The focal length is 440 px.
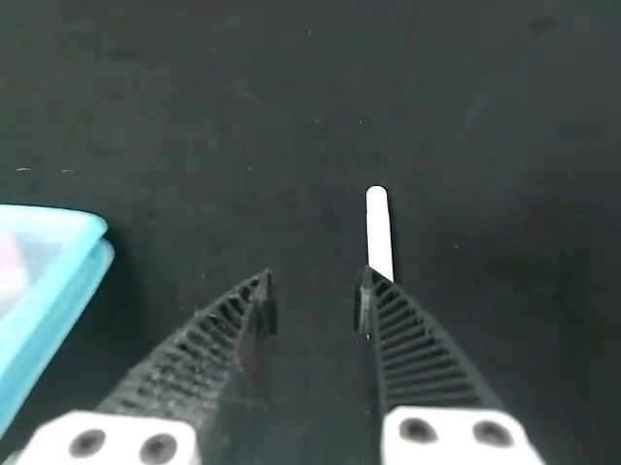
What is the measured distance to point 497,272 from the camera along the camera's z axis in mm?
237

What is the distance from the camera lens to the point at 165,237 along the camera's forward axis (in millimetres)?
244

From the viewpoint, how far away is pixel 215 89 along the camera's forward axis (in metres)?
0.263

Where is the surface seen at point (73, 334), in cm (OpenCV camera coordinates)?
(-12.3, 5.6, 23.5)

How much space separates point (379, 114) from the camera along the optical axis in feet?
0.843

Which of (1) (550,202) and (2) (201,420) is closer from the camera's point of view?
(2) (201,420)

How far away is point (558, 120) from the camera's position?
0.832 ft

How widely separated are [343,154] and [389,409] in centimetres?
18.4

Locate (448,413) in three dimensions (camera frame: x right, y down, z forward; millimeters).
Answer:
(26, 33, 80)

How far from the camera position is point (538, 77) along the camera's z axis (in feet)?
0.851

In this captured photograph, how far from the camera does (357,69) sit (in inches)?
10.37

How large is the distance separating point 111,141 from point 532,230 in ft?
0.796

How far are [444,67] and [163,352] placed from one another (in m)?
0.235

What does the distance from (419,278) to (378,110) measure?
3.93 inches

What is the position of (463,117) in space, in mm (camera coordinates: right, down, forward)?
(92, -65, 256)

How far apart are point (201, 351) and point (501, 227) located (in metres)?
0.194

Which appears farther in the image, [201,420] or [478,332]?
[478,332]

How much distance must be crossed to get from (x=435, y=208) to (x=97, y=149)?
7.72 inches

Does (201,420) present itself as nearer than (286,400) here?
Yes

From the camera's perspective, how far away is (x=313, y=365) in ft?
0.742

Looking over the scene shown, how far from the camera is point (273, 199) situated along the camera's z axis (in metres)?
0.247
